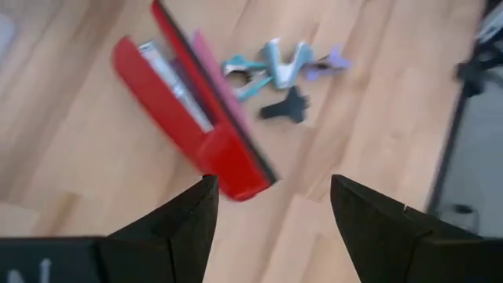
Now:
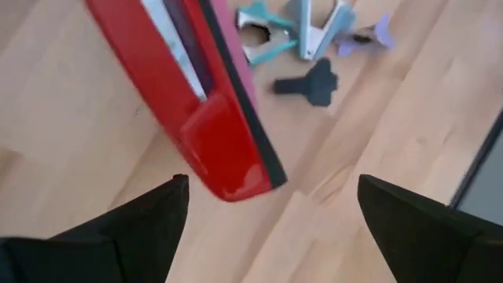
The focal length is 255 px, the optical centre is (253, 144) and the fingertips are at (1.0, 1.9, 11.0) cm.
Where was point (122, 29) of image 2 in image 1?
[147, 91]
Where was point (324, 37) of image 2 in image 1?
[292, 70]
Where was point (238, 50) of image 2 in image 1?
[229, 93]
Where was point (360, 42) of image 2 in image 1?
[323, 68]
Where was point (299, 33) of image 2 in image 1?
[272, 71]
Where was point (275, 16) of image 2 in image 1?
[252, 62]
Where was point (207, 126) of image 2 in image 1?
[216, 149]
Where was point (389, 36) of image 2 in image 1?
[345, 60]
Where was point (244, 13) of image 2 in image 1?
[229, 65]
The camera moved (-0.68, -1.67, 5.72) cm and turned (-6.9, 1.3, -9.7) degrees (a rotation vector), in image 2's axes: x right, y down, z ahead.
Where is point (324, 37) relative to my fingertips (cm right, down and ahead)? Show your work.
Match in image 1: (292, 70)
Lens distortion: small
Without the rotation = (292, 70) rotated by (6.9, -1.3, 9.7) degrees = (303, 43)
Disparity in x = 303 - 324 = -21 px
Pixels from centre = 303 - 253 = 50 px
Depth = (focal length × move right - pixels from centre × move ahead) / disparity = (255 × (-0.68) - 50 × 5.72) / (-21) = (-173.4 - 286) / (-21) = -459.4 / (-21) = 21.9 cm
Right of the camera = (x - centre x) × depth / focal length = (324 - 253) × 21.9 / 255 = 6.1 cm
Down from the camera = (y - centre y) × depth / focal length = (37 - 144) × 21.9 / 255 = -9.2 cm
Offset = (right, down, depth) - fingertips = (6.1, -9.2, 21.9) - (1.0, 1.9, 11.0) = (5.1, -11.1, 10.9) cm
Would the fingertips close on that exact spot? no
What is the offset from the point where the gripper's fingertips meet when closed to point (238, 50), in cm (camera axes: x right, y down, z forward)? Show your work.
Match in image 1: (229, 93)
Lens distortion: small
Without the rotation = (229, 93) rotated by (6.9, -1.3, 9.7) degrees = (234, 56)
Disparity in y = 56 - 50 = 6 px, too small to triangulate
Depth by eye ≈ 15.8 cm
Right of the camera = (x - centre x) × depth / focal length = (238 - 253) × 15.8 / 255 = -0.9 cm
Down from the camera = (y - centre y) × depth / focal length = (50 - 144) × 15.8 / 255 = -5.8 cm
Offset = (right, down, depth) - fingertips = (-0.9, -5.8, 15.8) - (1.0, 1.9, 11.0) = (-1.9, -7.7, 4.8) cm
Would the fingertips close on that exact spot? no
